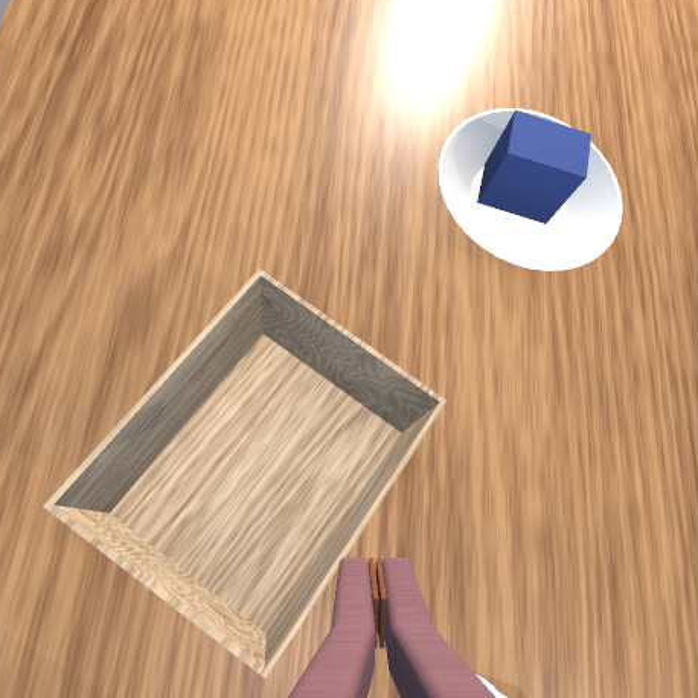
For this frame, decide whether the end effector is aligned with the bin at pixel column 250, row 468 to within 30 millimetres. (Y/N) N
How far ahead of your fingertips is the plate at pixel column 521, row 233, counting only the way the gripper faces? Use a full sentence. In the gripper's forward direction, the gap from the tips to the plate measures 280 millimetres.
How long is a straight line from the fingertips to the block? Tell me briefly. The block sits 316 millimetres from the gripper's fingertips.
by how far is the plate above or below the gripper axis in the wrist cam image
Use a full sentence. Measured in the wrist cam image, the plate's vertical distance from the end effector's aim line is 107 millimetres up.
